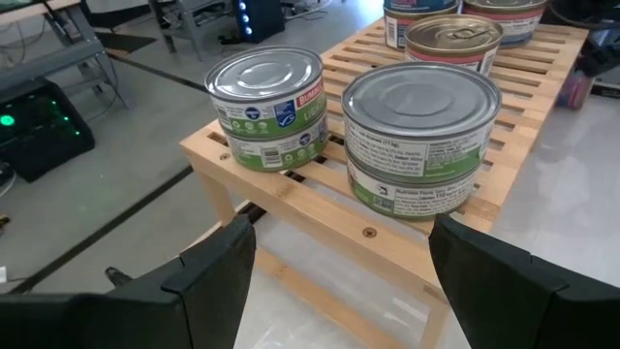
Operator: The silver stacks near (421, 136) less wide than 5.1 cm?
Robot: no
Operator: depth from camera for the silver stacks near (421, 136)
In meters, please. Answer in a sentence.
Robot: The range from the camera to the silver stacks near (421, 136) is 0.149 m.
